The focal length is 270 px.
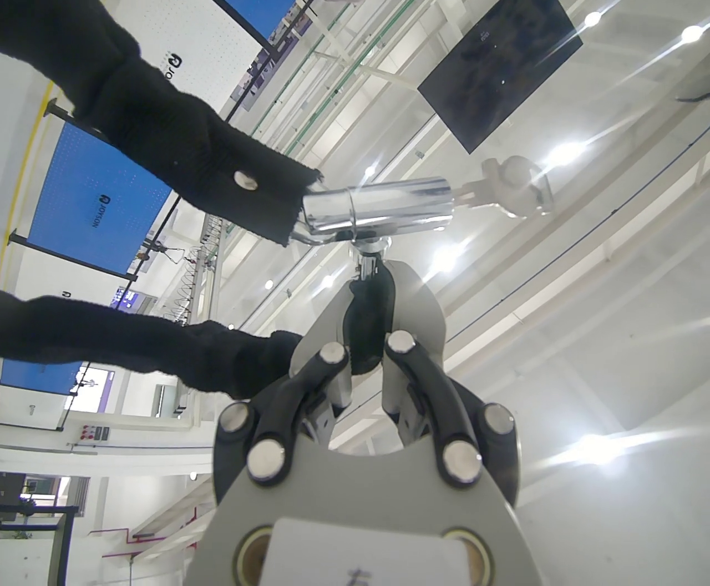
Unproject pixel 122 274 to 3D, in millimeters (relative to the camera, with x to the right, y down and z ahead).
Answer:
(-2991, -9, 2961)

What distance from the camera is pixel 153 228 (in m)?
2.96

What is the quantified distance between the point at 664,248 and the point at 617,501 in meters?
2.97

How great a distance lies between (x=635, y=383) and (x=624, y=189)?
2211 mm

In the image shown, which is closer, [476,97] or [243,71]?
[243,71]

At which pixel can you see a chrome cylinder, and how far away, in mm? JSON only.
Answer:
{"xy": [378, 210], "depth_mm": 102}

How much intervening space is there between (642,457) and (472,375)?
2.04m

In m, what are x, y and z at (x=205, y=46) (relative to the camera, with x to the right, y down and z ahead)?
(-1.374, -1.882, 2.034)

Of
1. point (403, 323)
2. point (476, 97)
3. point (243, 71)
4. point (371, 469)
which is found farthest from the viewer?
point (476, 97)

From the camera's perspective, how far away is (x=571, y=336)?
342.1cm

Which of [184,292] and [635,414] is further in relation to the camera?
[184,292]

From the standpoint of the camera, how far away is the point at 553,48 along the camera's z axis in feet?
8.19

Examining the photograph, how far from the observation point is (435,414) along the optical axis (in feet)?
0.22

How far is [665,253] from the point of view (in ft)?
9.57

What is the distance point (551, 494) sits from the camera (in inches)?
127.65

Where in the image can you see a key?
(512, 186)

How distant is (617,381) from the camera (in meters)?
3.04

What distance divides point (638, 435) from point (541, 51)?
422.4cm

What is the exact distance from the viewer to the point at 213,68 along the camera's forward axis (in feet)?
7.04
